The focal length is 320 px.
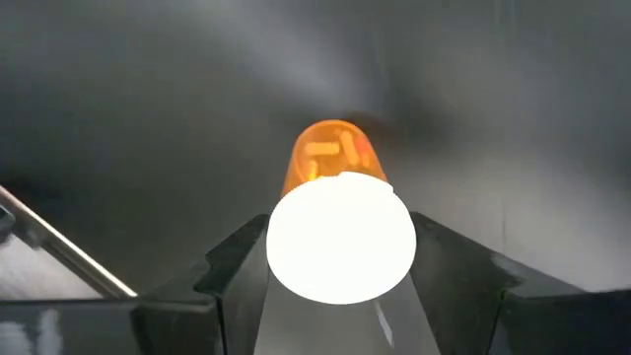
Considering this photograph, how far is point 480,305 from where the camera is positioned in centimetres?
6.5

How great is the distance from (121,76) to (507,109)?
0.779 feet

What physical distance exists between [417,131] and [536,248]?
96 mm

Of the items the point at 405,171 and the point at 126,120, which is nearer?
the point at 405,171

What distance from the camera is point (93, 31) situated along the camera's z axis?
21.0 cm

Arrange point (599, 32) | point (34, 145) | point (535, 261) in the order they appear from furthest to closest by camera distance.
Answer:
1. point (34, 145)
2. point (535, 261)
3. point (599, 32)

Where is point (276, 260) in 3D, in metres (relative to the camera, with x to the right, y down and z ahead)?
(-0.011, 0.026, 0.095)

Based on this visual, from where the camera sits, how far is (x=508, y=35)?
158 mm

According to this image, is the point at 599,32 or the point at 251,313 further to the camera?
the point at 599,32

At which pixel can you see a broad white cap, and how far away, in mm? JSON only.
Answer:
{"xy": [341, 237], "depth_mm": 94}

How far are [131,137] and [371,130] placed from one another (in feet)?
0.547

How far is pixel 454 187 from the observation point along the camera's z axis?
0.184m

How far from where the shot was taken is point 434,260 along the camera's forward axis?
8.4 centimetres

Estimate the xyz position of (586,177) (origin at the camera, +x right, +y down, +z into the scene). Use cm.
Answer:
(14.3, 0.2, 16.6)

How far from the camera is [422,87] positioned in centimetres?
17.3

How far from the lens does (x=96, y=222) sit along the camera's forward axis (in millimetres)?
256

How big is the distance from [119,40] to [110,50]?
0.033 feet

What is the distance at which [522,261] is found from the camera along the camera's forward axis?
0.609 feet
